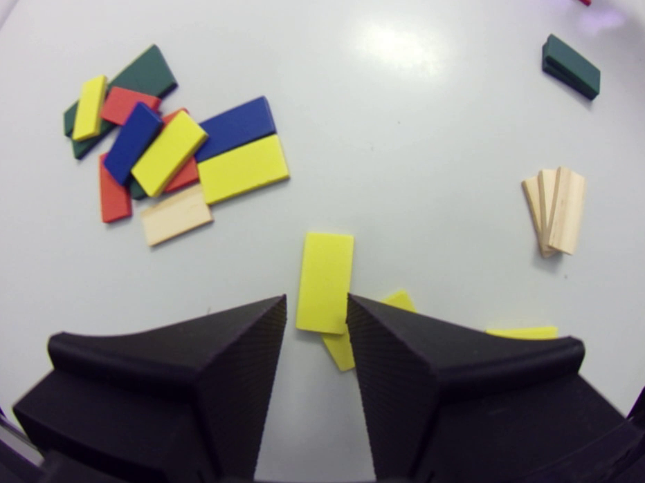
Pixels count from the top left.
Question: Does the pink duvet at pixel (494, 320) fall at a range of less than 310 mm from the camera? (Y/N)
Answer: not visible

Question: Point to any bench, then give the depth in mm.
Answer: no bench in view

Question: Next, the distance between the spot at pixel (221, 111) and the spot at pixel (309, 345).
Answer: about 123 mm

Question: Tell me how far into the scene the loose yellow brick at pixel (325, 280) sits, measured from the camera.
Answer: about 133 mm

